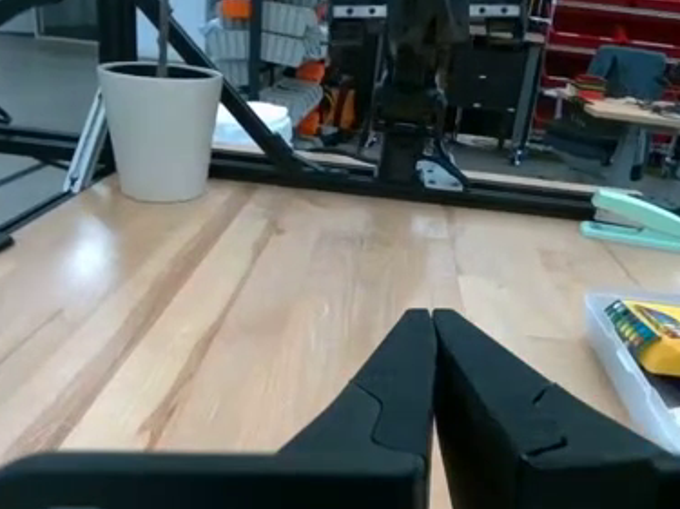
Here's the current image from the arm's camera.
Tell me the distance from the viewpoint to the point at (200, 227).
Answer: 60cm
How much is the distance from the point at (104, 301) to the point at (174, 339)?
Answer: 8cm
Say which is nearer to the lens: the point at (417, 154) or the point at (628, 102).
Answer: The point at (417, 154)
